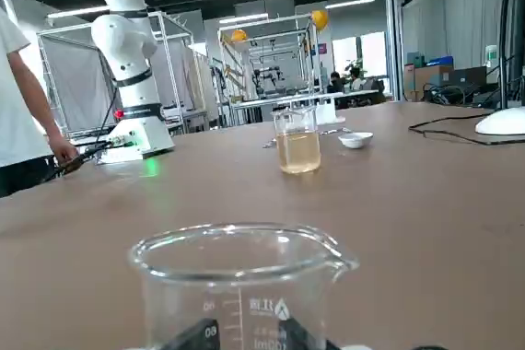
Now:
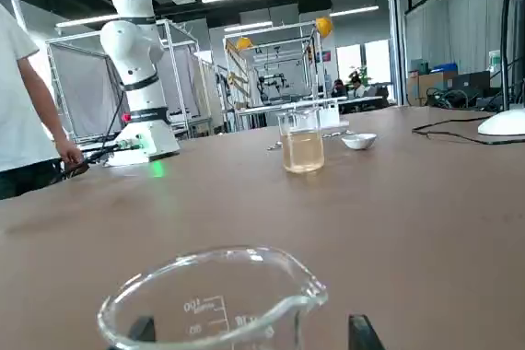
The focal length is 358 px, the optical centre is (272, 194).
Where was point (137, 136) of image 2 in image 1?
[130, 133]
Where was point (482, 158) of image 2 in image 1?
[480, 160]
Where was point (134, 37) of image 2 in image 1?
[127, 31]
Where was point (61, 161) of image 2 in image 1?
[54, 157]
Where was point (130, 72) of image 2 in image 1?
[122, 67]
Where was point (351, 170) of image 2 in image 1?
[348, 172]
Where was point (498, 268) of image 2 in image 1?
[501, 284]
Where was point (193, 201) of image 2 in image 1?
[187, 203]
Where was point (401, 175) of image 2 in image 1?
[398, 177]
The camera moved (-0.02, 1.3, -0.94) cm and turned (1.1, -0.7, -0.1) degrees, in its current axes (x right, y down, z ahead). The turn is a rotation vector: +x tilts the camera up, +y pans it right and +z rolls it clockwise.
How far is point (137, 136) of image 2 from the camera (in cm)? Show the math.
Match in image 1: (130, 133)
Lens distortion: small
With the camera's turn undone = (130, 133) rotated by (-1.1, 0.7, 0.1) degrees = (136, 140)
Shift in y = 140 - 136 = 4 px, too small to triangulate
Estimated depth ≈ 107.3 cm
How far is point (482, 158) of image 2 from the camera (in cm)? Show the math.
Match in image 1: (480, 160)
Lens distortion: small
With the camera's turn undone = (480, 160) rotated by (-1.1, 0.7, 0.1) degrees = (486, 167)
Shift in y = 167 - 158 = 9 px, too small to triangulate
Estimated depth ≈ 50.7 cm
